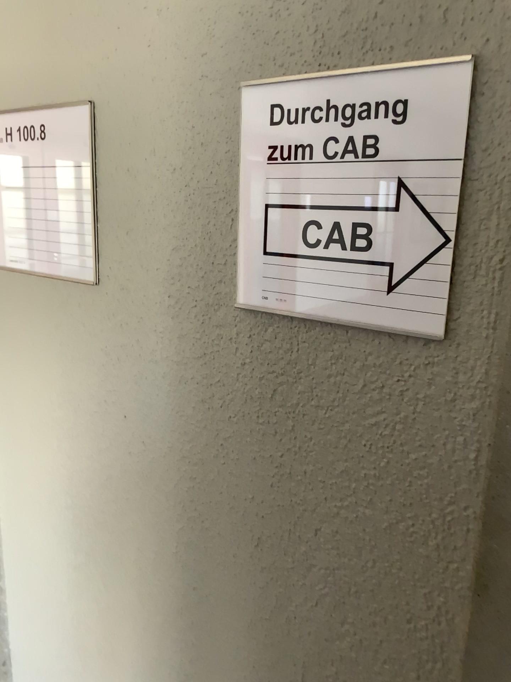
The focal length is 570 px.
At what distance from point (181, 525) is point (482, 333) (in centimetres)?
43

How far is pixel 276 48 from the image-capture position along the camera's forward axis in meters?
0.52

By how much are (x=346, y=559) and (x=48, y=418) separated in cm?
48

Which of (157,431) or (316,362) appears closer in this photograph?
(316,362)

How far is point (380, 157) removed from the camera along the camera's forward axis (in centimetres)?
47

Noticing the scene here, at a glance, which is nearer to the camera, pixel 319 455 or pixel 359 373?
pixel 359 373

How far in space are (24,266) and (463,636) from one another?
684mm

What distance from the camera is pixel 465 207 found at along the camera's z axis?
44 cm

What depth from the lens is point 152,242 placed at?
2.12 ft

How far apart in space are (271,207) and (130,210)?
7.8 inches

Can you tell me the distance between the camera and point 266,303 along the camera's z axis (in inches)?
22.2

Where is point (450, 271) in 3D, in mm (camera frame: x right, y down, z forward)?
(155, -49, 453)

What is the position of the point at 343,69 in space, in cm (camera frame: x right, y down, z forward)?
(8, -22, 48)

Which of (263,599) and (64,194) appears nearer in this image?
(263,599)

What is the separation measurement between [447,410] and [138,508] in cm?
43

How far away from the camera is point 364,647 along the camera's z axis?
21.9 inches

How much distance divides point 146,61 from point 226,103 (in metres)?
0.12

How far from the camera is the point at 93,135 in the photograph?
68 centimetres

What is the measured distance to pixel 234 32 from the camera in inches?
21.4

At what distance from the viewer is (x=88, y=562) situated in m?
0.82

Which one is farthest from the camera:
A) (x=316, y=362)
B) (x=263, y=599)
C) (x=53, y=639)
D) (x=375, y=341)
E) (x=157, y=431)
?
(x=53, y=639)

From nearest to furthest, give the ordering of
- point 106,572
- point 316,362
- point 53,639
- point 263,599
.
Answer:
point 316,362 < point 263,599 < point 106,572 < point 53,639

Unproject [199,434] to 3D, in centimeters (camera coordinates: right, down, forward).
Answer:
(-6, 11, 65)
